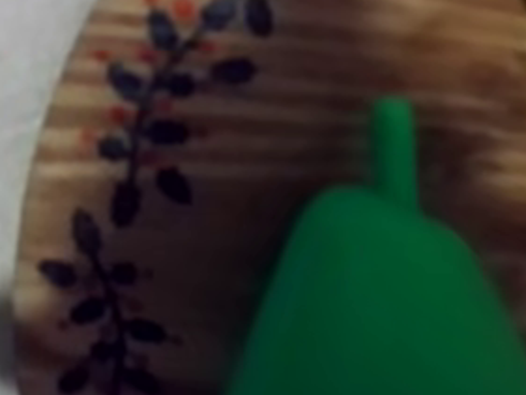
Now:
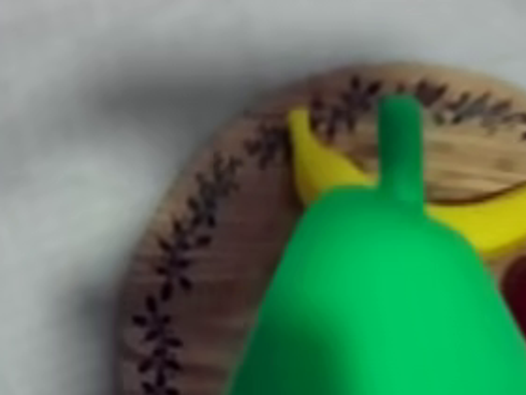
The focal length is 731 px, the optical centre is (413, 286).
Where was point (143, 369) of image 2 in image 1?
[69, 387]
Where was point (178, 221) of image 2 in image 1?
[164, 16]
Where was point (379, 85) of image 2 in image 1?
out of view
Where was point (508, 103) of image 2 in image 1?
out of view
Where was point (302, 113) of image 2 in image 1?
out of view
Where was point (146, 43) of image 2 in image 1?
out of view
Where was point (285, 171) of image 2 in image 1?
out of view
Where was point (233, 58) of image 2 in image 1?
out of view
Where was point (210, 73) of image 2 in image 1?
out of view
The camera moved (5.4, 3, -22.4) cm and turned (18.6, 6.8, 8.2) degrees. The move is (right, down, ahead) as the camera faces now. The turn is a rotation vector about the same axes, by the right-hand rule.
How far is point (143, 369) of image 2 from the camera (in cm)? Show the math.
Match in image 1: (69, 387)
Lens distortion: too large to triangulate
Estimated depth ~ 33.3 cm
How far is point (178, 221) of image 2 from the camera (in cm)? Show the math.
Match in image 1: (164, 16)
Lens distortion: too large to triangulate
Estimated depth ~ 33.8 cm
